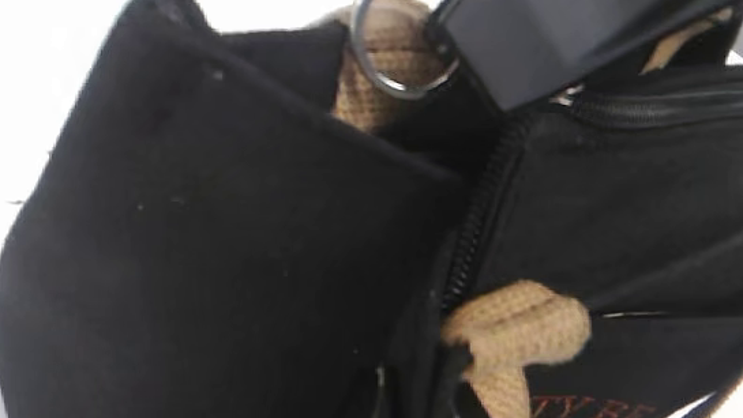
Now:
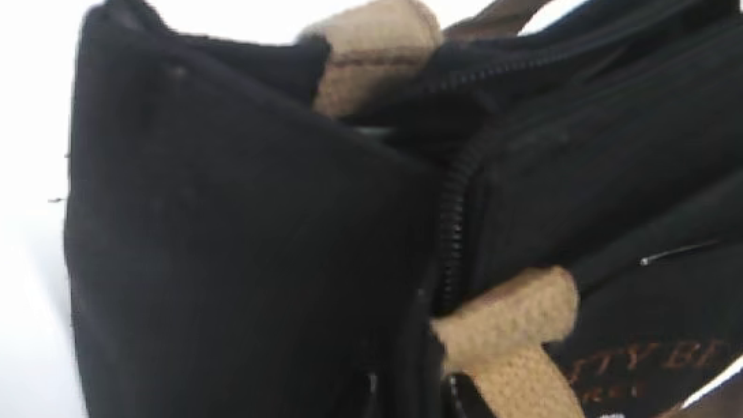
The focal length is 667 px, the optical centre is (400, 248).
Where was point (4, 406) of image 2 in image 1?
out of view
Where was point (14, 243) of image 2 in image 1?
out of view
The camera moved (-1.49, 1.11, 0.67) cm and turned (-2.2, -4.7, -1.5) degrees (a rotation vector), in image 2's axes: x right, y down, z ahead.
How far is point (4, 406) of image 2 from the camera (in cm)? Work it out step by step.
Match in image 1: out of view, so can't triangulate
Estimated depth ≈ 23.8 cm
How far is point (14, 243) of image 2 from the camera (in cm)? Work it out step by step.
Match in image 1: out of view, so can't triangulate
Estimated depth ≈ 26.6 cm
